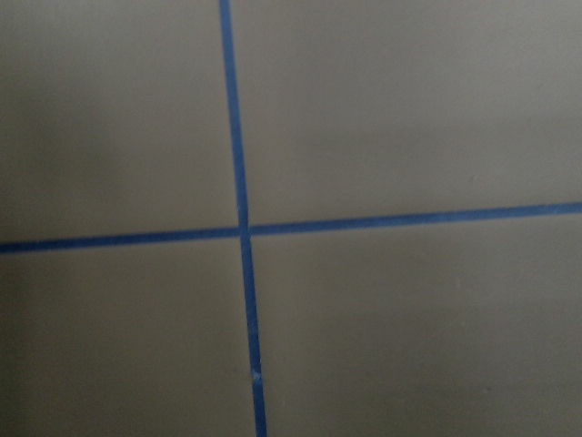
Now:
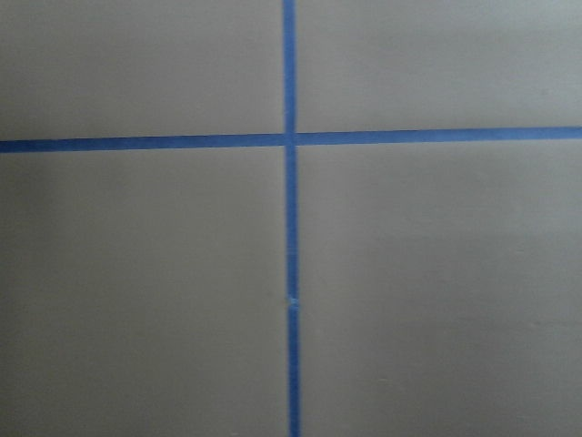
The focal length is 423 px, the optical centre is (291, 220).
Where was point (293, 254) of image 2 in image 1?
[253, 334]
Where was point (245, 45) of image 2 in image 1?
[200, 152]
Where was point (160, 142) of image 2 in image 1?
[131, 240]
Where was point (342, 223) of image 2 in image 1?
[296, 304]
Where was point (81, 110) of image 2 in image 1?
[61, 216]
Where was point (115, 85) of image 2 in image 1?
[90, 192]
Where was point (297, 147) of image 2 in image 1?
[251, 238]
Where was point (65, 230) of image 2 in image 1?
[51, 321]
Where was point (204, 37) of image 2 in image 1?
[164, 148]
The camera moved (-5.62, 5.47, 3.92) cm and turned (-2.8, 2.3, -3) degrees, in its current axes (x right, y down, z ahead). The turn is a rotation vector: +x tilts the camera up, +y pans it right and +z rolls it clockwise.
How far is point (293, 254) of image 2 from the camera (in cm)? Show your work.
In image 1: (253, 334)
Lens distortion: small
With the camera's turn undone = (253, 334) rotated by (2.8, -2.3, 3) degrees = (231, 310)
Shift in x = 231 - 293 = -62 px
Pixels from centre = 231 - 291 = -60 px
Depth = (focal length * move right - pixels from centre * move ahead) / shift = (423 * (-5.62) - (-60) * 3.92) / (-62) = (-2377.26 - (-235.2)) / (-62) = -2142.06 / (-62) = 34.5 cm
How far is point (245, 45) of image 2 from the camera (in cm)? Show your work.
In image 1: (200, 152)
Lens distortion: small
With the camera's turn undone = (200, 152) rotated by (2.8, -2.3, 3) degrees = (185, 125)
Shift in y = 125 - 45 = 80 px
Pixels from centre = 125 - 220 = -95 px
Depth = (focal length * move down - pixels from centre * move ahead) / shift = (423 * 5.47 - (-95) * 3.92) / 80 = (2313.81 - (-372.4)) / 80 = 2686.21 / 80 = 33.6 cm
